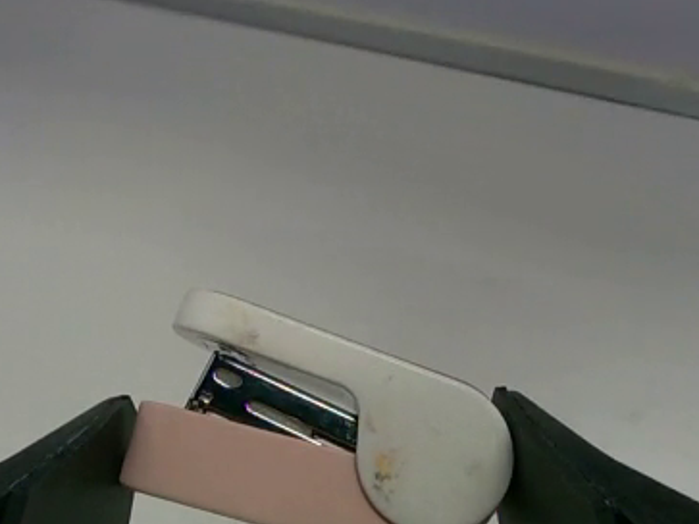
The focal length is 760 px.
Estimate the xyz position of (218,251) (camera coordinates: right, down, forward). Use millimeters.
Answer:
(-81, -6, 472)

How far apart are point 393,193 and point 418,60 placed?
0.117m

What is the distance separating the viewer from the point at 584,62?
1.683 ft

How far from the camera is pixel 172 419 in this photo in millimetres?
124

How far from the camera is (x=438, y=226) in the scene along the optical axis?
453 mm

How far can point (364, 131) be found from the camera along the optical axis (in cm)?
50.3

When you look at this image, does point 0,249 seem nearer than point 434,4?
Yes

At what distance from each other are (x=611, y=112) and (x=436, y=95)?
0.363 ft

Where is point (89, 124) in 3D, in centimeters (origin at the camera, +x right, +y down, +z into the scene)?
(-18.9, -10.0, 55.8)

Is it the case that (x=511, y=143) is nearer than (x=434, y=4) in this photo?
Yes

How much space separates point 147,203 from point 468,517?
0.425 m

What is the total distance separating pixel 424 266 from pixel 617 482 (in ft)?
1.130

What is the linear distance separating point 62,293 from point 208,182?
0.386 ft

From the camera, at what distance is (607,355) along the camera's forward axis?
39.0 cm

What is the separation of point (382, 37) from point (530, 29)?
10.4 cm

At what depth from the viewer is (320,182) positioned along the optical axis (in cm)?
48.7

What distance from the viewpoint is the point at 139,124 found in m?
0.547

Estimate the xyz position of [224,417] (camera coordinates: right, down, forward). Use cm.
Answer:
(-2.1, 2.6, 12.7)

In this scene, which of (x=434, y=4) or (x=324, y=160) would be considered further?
(x=434, y=4)

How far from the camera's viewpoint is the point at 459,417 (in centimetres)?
12.1

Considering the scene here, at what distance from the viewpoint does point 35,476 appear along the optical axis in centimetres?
9.8

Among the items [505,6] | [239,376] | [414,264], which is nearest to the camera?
[239,376]

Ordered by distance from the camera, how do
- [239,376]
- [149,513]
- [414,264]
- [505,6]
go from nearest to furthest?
[239,376]
[149,513]
[414,264]
[505,6]
